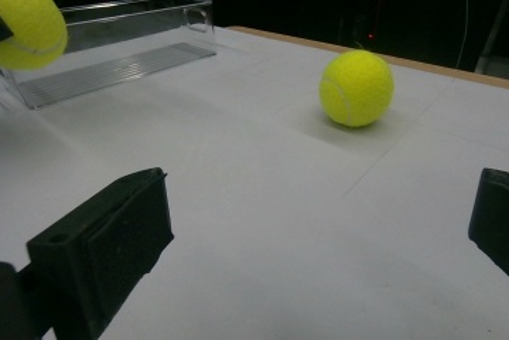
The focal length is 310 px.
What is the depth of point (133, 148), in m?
0.261
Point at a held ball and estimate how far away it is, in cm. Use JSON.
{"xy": [26, 31], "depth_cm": 20.9}
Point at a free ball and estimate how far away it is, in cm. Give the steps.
Position in the image: (357, 88)
Opposite edges: (357, 50), (357, 126)
Size in pixels = 126 - 50 = 76 px
True size: about 6.3 cm
Depth = focal length * true size / size in pixels = 310 * 6.3 / 76 = 25.7 cm
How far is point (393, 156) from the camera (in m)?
0.251
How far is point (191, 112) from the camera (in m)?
0.314
